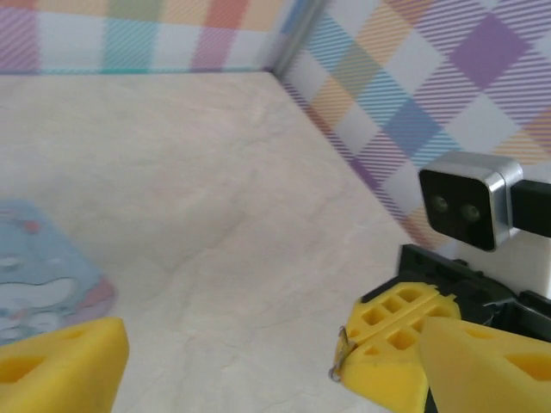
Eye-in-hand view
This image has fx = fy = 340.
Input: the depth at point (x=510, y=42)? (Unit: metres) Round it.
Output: roughly 0.54 m
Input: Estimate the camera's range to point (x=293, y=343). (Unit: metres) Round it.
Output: roughly 0.42 m
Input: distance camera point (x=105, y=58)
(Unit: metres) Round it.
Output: roughly 0.54 m
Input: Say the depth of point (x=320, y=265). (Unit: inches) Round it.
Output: roughly 20 in
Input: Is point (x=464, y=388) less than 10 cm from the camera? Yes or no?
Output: yes
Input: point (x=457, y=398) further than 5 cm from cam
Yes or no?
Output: yes
